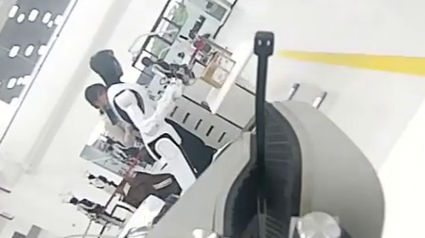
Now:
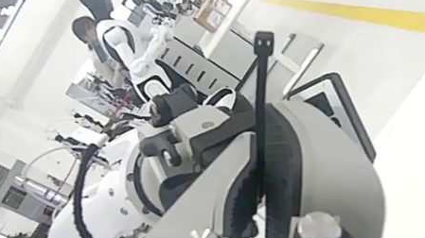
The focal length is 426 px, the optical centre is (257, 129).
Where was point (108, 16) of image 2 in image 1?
[118, 80]
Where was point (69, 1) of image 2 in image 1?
[81, 67]
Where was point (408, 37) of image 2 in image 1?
[406, 80]
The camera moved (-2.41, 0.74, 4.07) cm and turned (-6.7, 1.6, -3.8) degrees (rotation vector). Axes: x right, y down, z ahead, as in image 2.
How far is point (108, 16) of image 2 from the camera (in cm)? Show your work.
Match in image 1: (118, 80)
Lens distortion: small
Corrected for the turn = (118, 80) rotated by (6.7, -1.6, 3.8) degrees = (107, 18)
Disparity in y = 18 − 16 = 2 px, too small to triangulate
Depth ≈ 269.0 cm
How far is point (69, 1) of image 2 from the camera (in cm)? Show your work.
Match in image 1: (81, 67)
Lens distortion: small
Corrected for the turn = (81, 67) rotated by (6.7, -1.6, 3.8) degrees = (68, 1)
Disparity in x = 68 − 69 = -1 px, too small to triangulate
Depth ≈ 645.8 cm
